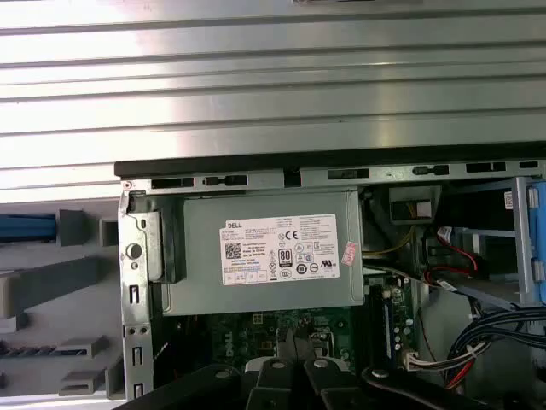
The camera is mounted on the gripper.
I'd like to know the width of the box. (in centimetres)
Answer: 7.7
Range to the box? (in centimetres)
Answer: 22.2
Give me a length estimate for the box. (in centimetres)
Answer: 11.4
